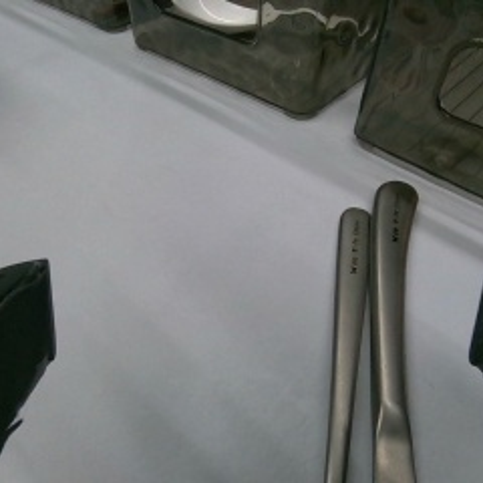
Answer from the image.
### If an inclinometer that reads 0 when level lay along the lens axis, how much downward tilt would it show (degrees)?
49

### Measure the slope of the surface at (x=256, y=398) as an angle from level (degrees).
0

